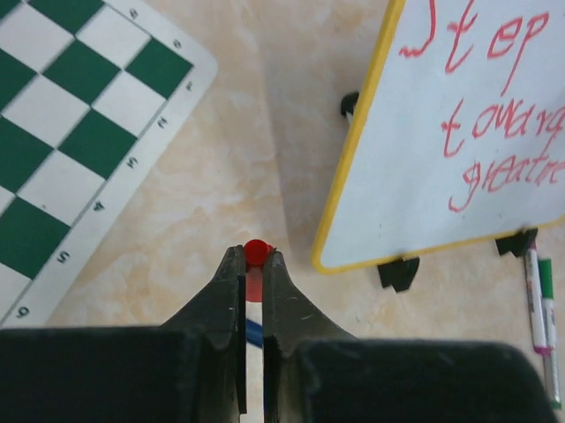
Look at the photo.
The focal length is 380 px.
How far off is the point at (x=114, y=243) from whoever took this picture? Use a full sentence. The distance from the camera to the point at (x=114, y=243) is 9.2 inches.
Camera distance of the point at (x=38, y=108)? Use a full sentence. From the lens, the point at (x=38, y=108) is about 9.0 inches away.
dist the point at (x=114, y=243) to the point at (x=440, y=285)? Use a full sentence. Measured point to point, the point at (x=114, y=243) and the point at (x=440, y=285) are 10.8 inches apart.
